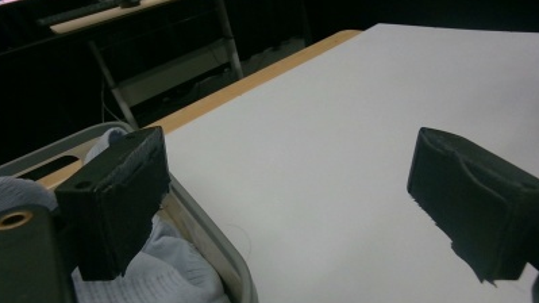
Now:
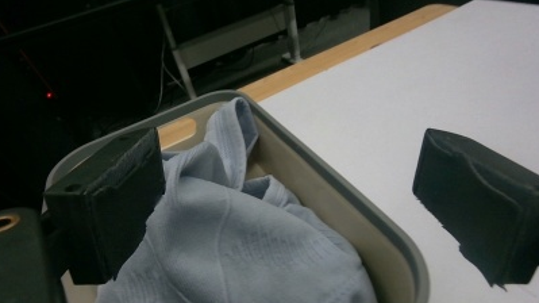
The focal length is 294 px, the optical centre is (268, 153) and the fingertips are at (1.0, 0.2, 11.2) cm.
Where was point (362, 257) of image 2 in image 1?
[225, 286]
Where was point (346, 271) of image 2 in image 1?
out of view
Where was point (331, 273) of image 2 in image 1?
out of view
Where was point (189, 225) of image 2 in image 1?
out of view
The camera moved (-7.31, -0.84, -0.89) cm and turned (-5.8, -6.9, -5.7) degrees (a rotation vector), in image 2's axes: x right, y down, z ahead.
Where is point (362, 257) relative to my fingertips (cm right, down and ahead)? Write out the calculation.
In image 1: (225, 286)
Lens distortion: small
Corrected for the turn = (225, 286) rotated by (5.8, 6.9, 5.7) degrees = (251, 247)
Disparity in x = 251 - 362 = -111 px
Pixels from centre = 251 - 268 = -17 px
Depth = (focal length * move right - pixels from centre * move ahead) / disparity = (294 * (-7.31) - (-17) * (-0.89)) / (-111) = (-2149.14 - 15.13) / (-111) = -2164.27 / (-111) = 19.5 cm
Right of the camera = (x - centre x) * depth / focal length = (362 - 268) * 19.5 / 294 = 6.2 cm
Down from the camera = (y - centre y) * depth / focal length = (257 - 153) * 19.5 / 294 = 6.9 cm
Offset = (right, down, depth) - fingertips = (6.2, 6.9, 19.5) - (1.0, 0.2, 11.2) = (5.2, 6.7, 8.3) cm
Between the fingers? no
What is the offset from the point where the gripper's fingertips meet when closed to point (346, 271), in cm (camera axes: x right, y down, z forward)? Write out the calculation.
In image 1: out of view, so can't triangulate
Depth ~ 16.8 cm
Right of the camera = (x - centre x) * depth / focal length = (346 - 268) * 16.8 / 294 = 4.5 cm
Down from the camera = (y - centre y) * depth / focal length = (271 - 153) * 16.8 / 294 = 6.7 cm
Offset = (right, down, depth) - fingertips = (4.5, 6.7, 16.8) - (1.0, 0.2, 11.2) = (3.5, 6.5, 5.6) cm
Between the fingers? no
